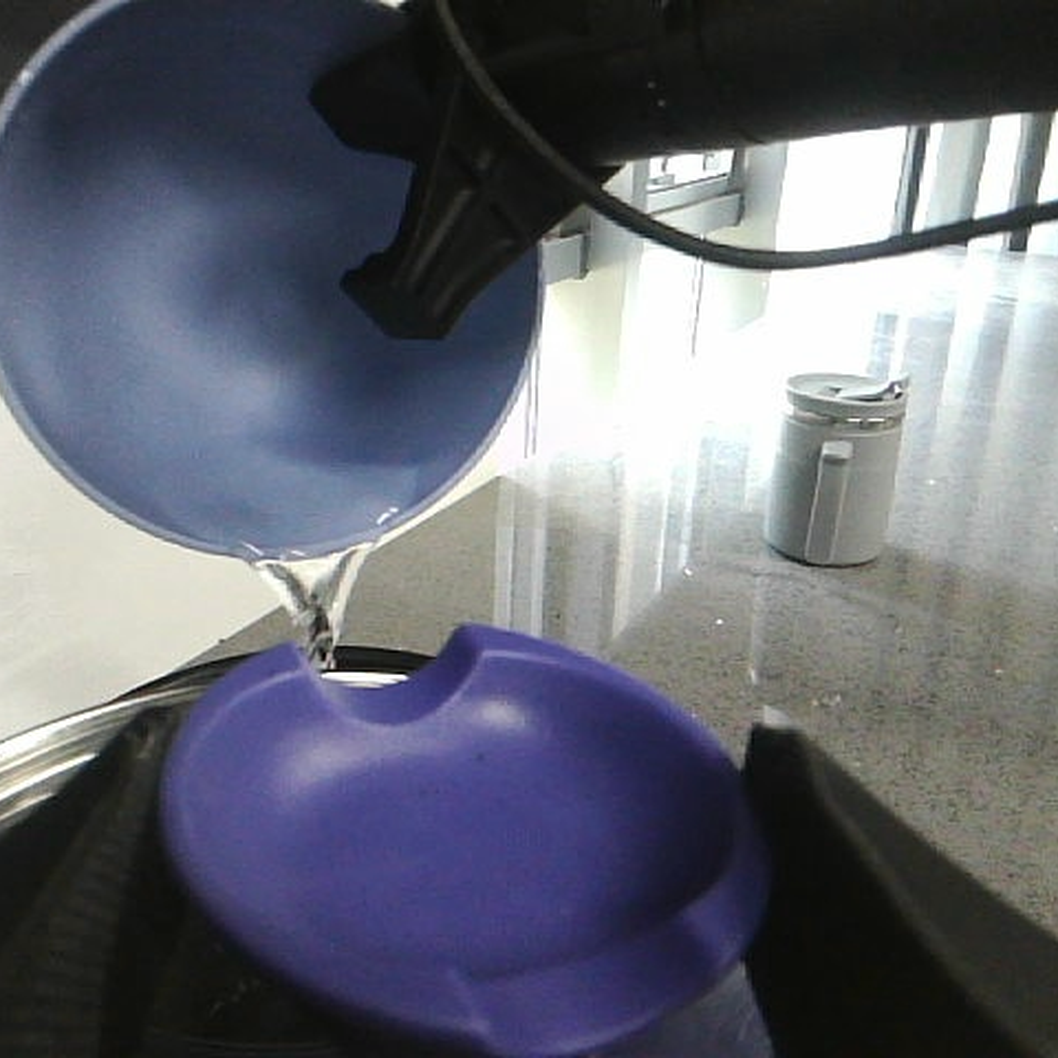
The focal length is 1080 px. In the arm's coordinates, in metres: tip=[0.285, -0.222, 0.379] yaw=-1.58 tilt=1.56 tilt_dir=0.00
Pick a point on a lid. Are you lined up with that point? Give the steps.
Lid: at (450, 860)
Going straight down, the gripper lands at: (469, 814)
Error right in the image ≈ -0.002 m
Error up in the image ≈ -0.006 m
Image right, in the arm's axes = (cos(yaw), sin(yaw)) = (cos(-1.58), sin(-1.58)) = (-0.009, -1.000)
Image up, in the arm's axes = (-sin(yaw), cos(yaw)) = (1.000, -0.009)
Move = error right × image right + error up × image up = -0.002 × (-0.009, -1.000) + (-0.006) × (1.000, -0.009) = (-0.006, 0.002) m
New position = tip + move = (0.285, -0.222) + (-0.006, 0.002) = (0.279, -0.220) m
Distance to move = √((-0.006)² + 0.002²) = 0.006 m
Lined up (within 0.02 m)? 0.006 < 0.02, so yes
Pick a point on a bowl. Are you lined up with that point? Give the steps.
Bowl: at (208, 287)
Going straight down, the gripper lands at: (469, 814)
Error right in the image ≈ -0.072 m
Error up in the image ≈ 0.209 m
Image right, in the arm's axes = (cos(yaw), sin(yaw)) = (cos(-1.58), sin(-1.58)) = (-0.009, -1.000)
Image up, in the arm's axes = (-sin(yaw), cos(yaw)) = (1.000, -0.009)
Move = error right × image right + error up × image up = -0.072 × (-0.009, -1.000) + 0.209 × (1.000, -0.009) = (0.210, 0.070) m
New position = tip + move = (0.285, -0.222) + (0.210, 0.070) = (0.495, -0.152) m
Distance to move = √(0.210² + 0.070²) = 0.221 m
Lined up (within 0.02 m)? 0.221 ≥ 0.02, so no
